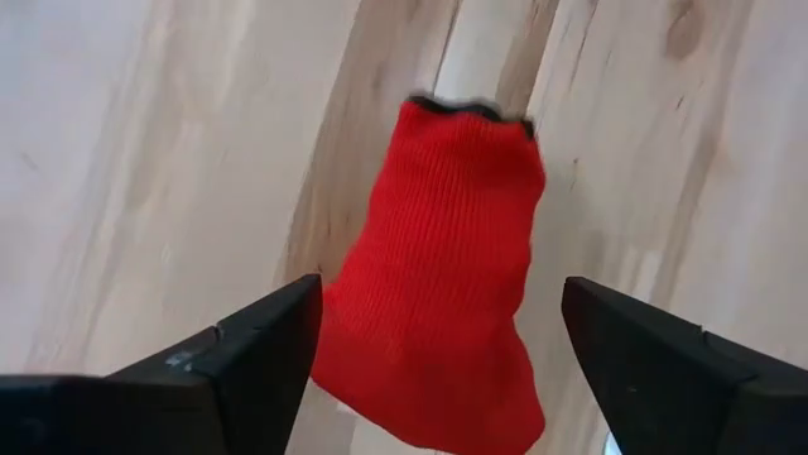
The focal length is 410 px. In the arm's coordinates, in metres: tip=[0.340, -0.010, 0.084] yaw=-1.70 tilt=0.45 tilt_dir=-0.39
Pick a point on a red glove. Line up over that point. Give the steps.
Red glove: at (441, 264)
Going straight down, the gripper lands at: (431, 296)
Offset right in the picture ≈ 0.003 m
Offset up in the picture ≈ 0.009 m
Picture right, in the arm's axes = (cos(yaw), sin(yaw)) = (cos(-1.70), sin(-1.70)) = (-0.129, -0.992)
Picture up, in the arm's axes = (-sin(yaw), cos(yaw)) = (0.992, -0.129)
Move = offset right × picture right + offset up × picture up = 0.003 × (-0.129, -0.992) + 0.009 × (0.992, -0.129) = (0.009, -0.004) m
Goal = tip + move = (0.340, -0.010) + (0.009, -0.004) = (0.349, -0.014) m
Length of the move = √(0.009² + (-0.004)²) = 0.010 m
Already lined up (within 0.02 m)? 0.010 < 0.02, so yes
